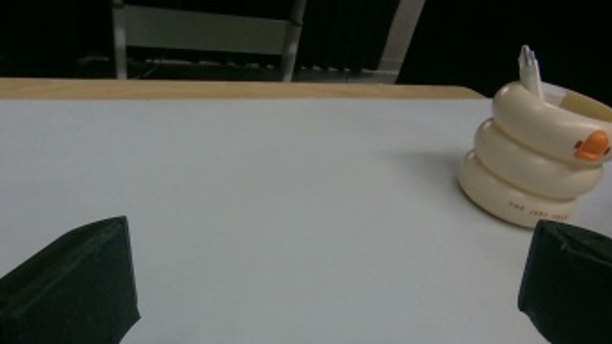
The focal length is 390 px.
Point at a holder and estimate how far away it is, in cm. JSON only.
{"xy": [540, 163], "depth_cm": 29.8}
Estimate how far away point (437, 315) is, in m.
0.234
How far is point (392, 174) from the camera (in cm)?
36.1
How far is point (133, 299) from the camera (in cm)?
8.3
